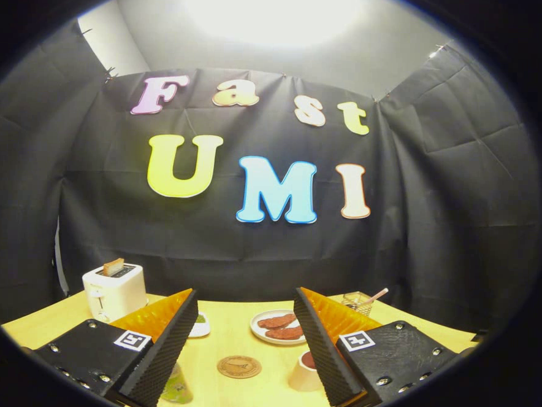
[request] camera to the surface at (184, 174) distance pls
(Unit: centimetres) Digits only.
[reply] 72.9
[request] what depth is the surface at (253, 226) at
(Unit: centimetres) Digits only.
[reply] 75.9
[request] Where along the depth axis is the surface at (248, 115), counting from the camera, in centimetres? Digits only.
[reply] 84.1
[request] Which is farther from the spot the photo was taken from, the surface at (148, 148) or the surface at (376, 279)?
[reply] surface at (376, 279)
[request] the camera and the surface at (87, 281) less than 20cm apart? Yes or no?
[reply] No.
[request] How far does the surface at (290, 353) lie from the point of view of this shot, in centimetres? Digits only.
[reply] 33.8
